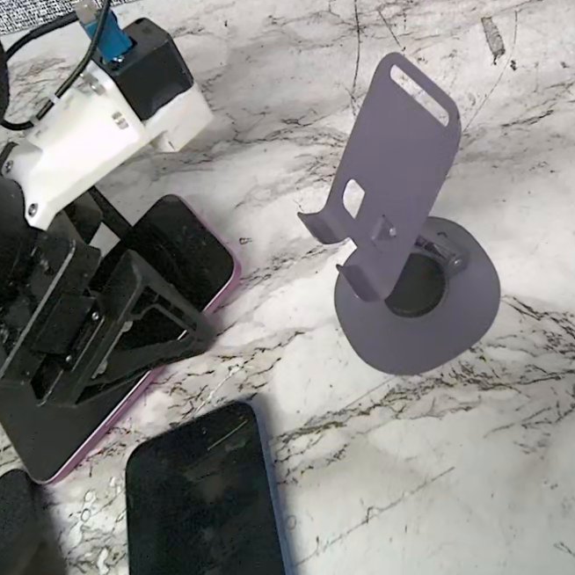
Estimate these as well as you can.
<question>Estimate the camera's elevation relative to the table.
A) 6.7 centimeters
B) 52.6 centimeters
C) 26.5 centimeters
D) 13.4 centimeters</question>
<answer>C</answer>
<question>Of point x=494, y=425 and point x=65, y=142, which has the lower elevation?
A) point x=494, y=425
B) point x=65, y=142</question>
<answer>A</answer>
